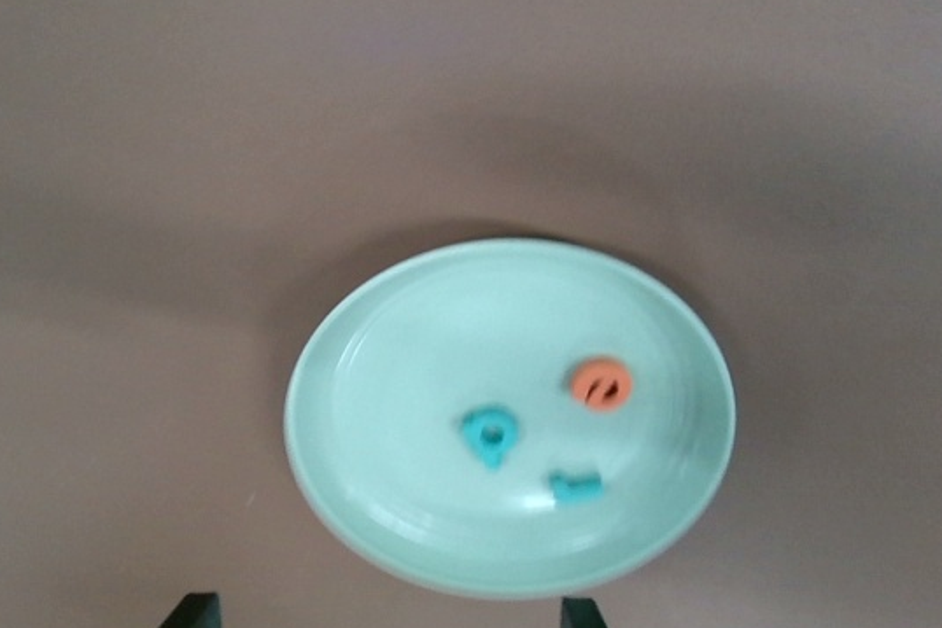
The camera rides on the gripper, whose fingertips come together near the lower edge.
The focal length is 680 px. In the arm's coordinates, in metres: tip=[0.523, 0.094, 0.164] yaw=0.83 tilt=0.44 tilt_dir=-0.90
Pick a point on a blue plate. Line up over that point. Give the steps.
Blue plate: pixel (468, 331)
Spot straight below the gripper: (437, 323)
Offset right in the image ~ 0.013 m
Offset up in the image ~ -0.004 m
Image right, in the arm's axes = (cos(yaw), sin(yaw)) = (cos(0.83), sin(0.83)) = (0.675, 0.738)
Image up, in the arm's axes = (-sin(yaw), cos(yaw)) = (-0.738, 0.675)
Move = offset right * image right + offset up * image up = 0.013 * (0.675, 0.738) + (-0.004) * (-0.738, 0.675) = (0.012, 0.007) m
New position = tip + move = (0.523, 0.094) + (0.012, 0.007) = (0.535, 0.101) m
Distance to move = sqrt(0.012**2 + 0.007**2) = 0.014 m
Lined up to begin with (within 0.02 m)? 0.014 < 0.02, so yes
